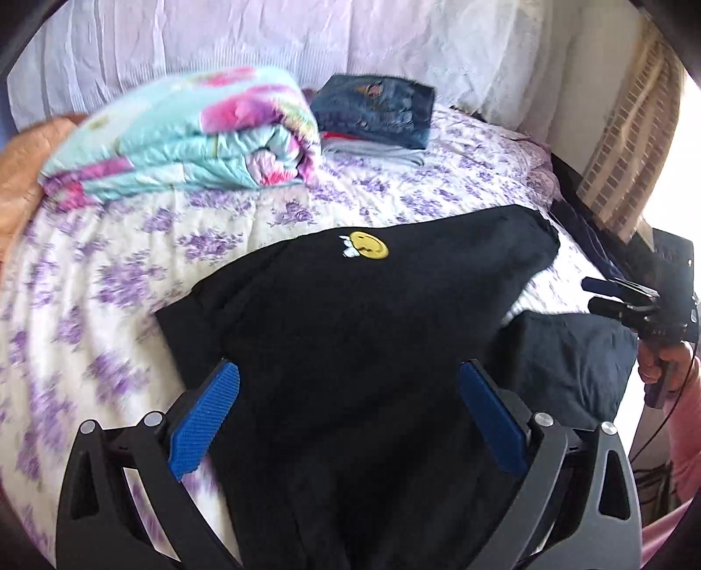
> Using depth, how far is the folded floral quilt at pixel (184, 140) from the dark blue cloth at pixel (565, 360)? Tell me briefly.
55.0cm or so.
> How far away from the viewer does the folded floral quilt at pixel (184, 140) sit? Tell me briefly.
That's 25.0cm.
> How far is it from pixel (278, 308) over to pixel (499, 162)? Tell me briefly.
It's about 79.6cm.
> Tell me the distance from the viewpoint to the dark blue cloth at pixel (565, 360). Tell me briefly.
Maybe 25.1cm.
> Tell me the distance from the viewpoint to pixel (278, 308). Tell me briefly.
Maybe 20.0cm.
